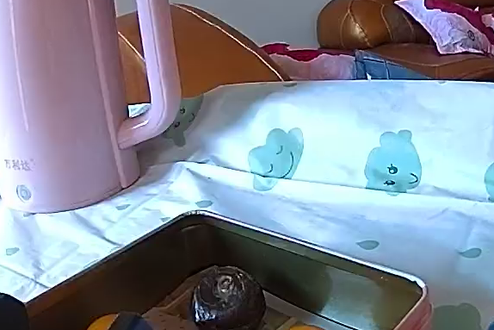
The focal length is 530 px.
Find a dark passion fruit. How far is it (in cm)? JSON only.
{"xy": [226, 299], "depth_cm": 25.0}
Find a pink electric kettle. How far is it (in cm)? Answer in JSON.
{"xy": [64, 140], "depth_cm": 39.7}
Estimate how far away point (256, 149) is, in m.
0.436
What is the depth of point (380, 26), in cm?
232.1
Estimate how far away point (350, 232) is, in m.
0.341
